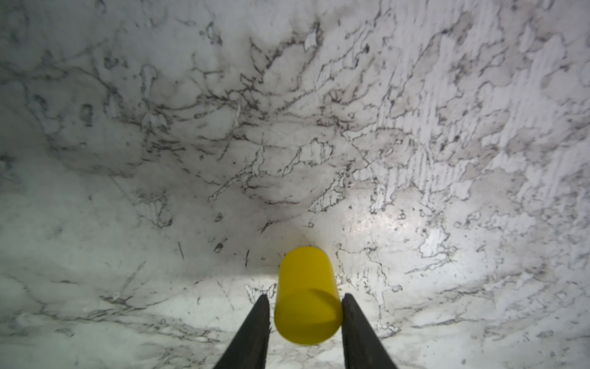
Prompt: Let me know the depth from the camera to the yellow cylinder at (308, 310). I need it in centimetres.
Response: It's roughly 8.7 cm from the lens.

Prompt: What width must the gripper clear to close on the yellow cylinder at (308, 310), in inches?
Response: Close to 1.0 in.

